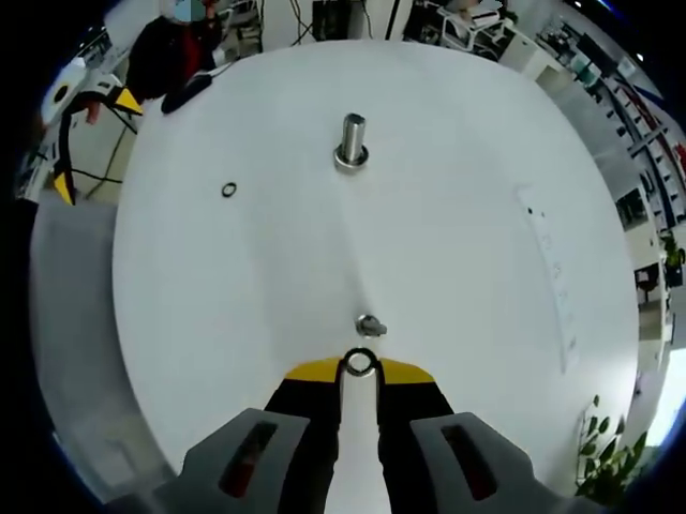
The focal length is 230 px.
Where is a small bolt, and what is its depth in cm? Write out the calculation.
Position in the image: (370, 323)
Opposite edges: (356, 325), (385, 325)
Size in the image = 385 - 356 = 29 px
Actual size ≈ 2.5 cm
Distance = focal length * actual size / size in the image = 230 * 2.5 / 29 = 19.8 cm
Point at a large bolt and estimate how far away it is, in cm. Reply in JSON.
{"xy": [353, 141], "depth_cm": 18.5}
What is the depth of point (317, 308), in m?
0.196
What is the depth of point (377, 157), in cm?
23.7
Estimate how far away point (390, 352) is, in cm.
19.2
